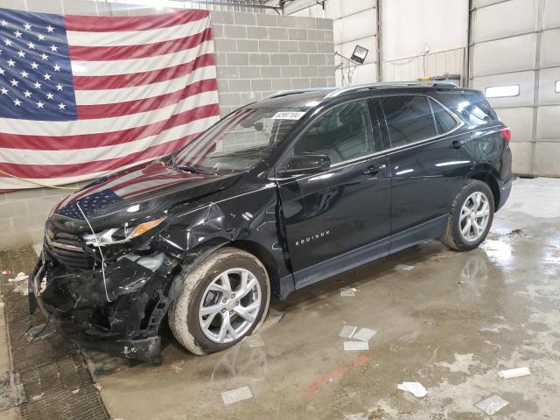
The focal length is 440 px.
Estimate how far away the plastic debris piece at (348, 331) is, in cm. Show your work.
Opposite edges: (338, 335), (357, 327)
Actual span ~ 14.3 cm
Span in the image = sqrt((357 - 338)**2 + (335 - 327)**2) = 21 px
Distance = focal length * actual span / span in the image = 440 * 14.3 / 21 = 299.6 cm
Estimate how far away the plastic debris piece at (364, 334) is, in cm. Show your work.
Opposite edges: (352, 337), (377, 332)
Actual span ~ 17.2 cm
Span in the image = sqrt((377 - 352)**2 + (337 - 332)**2) = 25 px
Distance = focal length * actual span / span in the image = 440 * 17.2 / 25 = 302.7 cm
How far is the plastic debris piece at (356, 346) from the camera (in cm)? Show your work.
Opposite edges: (343, 345), (368, 345)
Actual span ~ 16.7 cm
Span in the image = 368 - 343 = 25 px
Distance = focal length * actual span / span in the image = 440 * 16.7 / 25 = 293.9 cm
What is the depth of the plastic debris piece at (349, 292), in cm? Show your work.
Opposite edges: (340, 291), (358, 291)
Actual span ~ 15.0 cm
Span in the image = 358 - 340 = 18 px
Distance = focal length * actual span / span in the image = 440 * 15.0 / 18 = 366.7 cm
